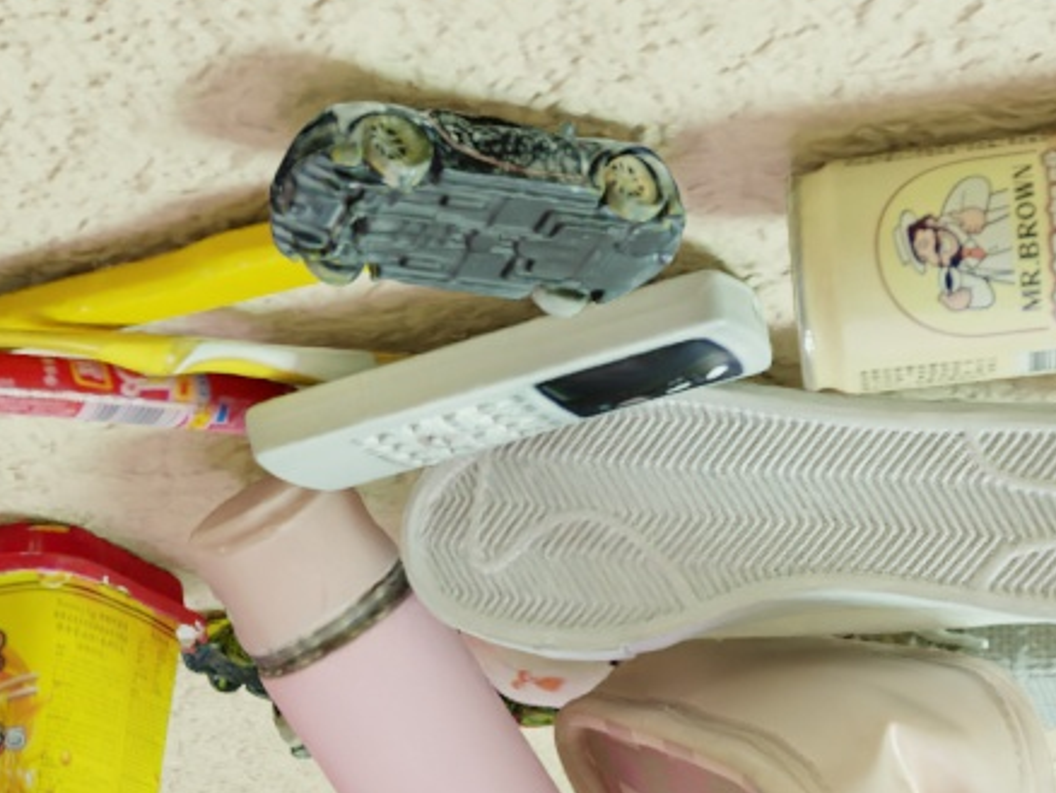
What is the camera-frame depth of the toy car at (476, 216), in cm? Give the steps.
Opposite edges: (272, 182), (686, 224)
True size parallel to the image plane: about 10.2 cm
Apparent size = sqrt((686 - 272)^2 + (224 - 182)^2) = 416 px
Focal length: about 2210 px
Depth = focal length * true size / apparent size = 2210 * 10.2 / 416 = 54.2 cm
